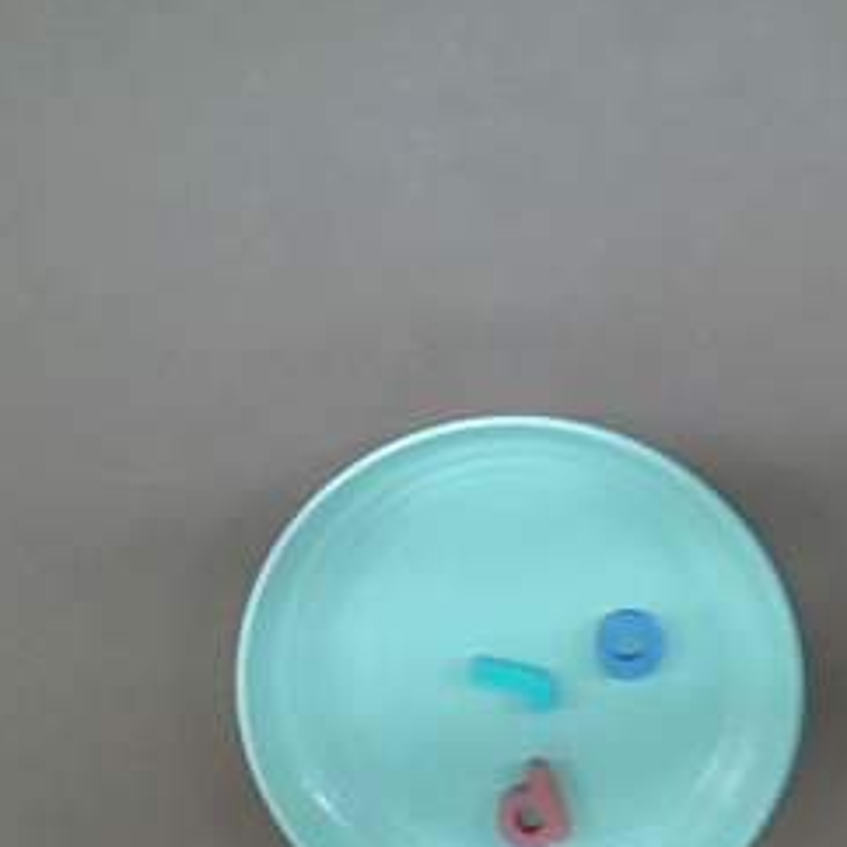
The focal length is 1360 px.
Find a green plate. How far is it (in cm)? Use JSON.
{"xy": [491, 540], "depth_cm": 48.6}
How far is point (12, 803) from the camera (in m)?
0.52
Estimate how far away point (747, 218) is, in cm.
46.5
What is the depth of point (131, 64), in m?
0.45
